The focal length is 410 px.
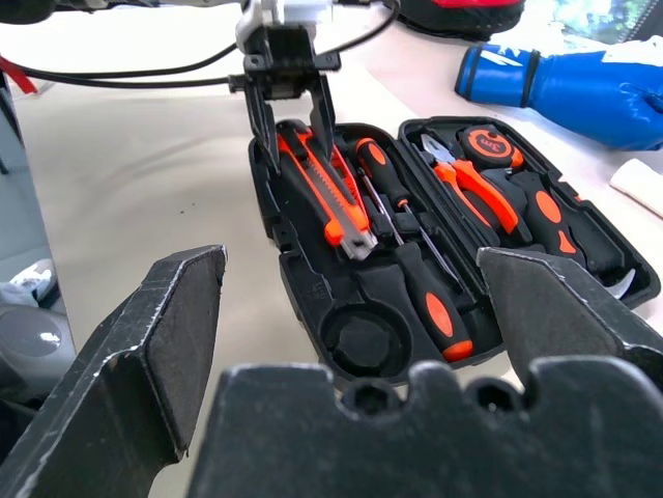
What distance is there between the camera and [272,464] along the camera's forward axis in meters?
0.042

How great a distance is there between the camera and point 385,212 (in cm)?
29.5

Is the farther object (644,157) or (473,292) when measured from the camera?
(644,157)

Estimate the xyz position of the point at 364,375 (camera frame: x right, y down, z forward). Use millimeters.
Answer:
(22, 71, 228)

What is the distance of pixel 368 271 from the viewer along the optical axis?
0.844 feet

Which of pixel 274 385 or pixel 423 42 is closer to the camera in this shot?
pixel 274 385

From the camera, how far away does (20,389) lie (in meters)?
0.337

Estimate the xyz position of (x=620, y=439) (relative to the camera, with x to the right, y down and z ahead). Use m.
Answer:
(0.032, 0.021, 0.044)

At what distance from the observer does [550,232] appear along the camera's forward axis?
299 millimetres

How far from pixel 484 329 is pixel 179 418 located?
0.740 ft

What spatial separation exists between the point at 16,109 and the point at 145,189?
0.527 ft

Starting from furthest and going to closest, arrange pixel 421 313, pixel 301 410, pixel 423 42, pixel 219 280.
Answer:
pixel 423 42 → pixel 421 313 → pixel 219 280 → pixel 301 410

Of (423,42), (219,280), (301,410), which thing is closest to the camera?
(301,410)

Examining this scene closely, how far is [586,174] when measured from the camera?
40.6cm

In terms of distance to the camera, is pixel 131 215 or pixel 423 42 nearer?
pixel 131 215

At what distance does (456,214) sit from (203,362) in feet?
0.816

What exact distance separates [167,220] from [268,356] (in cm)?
13.4

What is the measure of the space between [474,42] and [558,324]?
0.625 meters

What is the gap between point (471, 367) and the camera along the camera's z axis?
24.8cm

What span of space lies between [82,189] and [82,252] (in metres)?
0.066

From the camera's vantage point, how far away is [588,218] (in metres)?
0.322

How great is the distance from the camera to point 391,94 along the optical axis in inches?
18.39

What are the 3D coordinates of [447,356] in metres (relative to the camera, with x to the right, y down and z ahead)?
(0.069, 0.061, 0.229)
